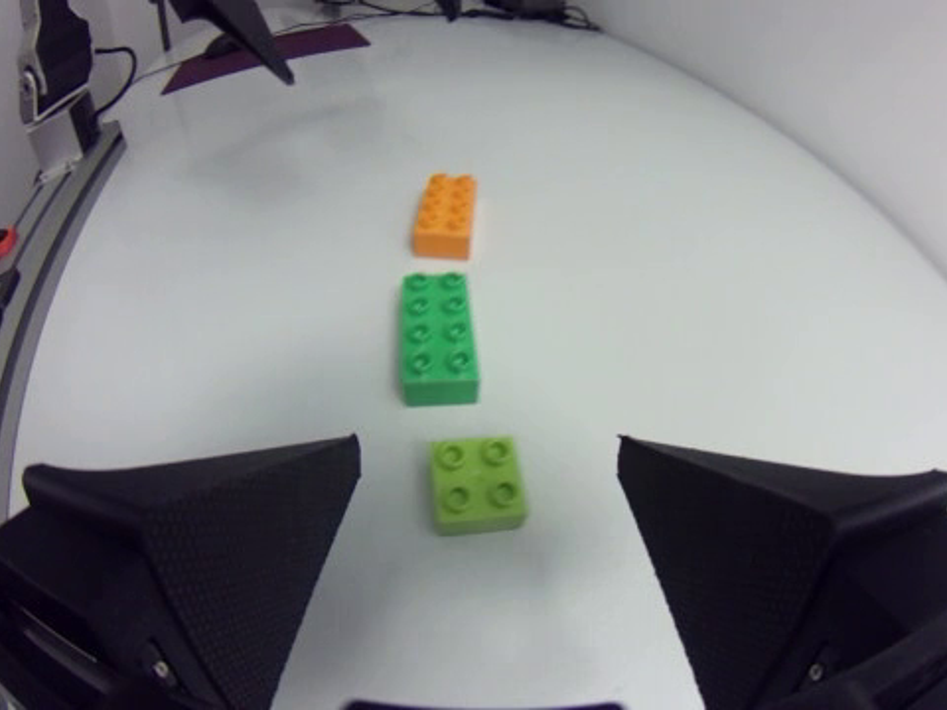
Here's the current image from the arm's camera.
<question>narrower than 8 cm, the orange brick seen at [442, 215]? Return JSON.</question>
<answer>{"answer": true}</answer>
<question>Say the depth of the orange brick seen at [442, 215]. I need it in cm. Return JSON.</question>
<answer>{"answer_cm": 25.1}</answer>
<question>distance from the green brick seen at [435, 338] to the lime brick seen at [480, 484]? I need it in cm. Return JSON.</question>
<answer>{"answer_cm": 6.8}</answer>
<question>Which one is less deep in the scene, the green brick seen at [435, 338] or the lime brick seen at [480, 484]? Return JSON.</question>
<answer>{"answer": "lime brick"}</answer>
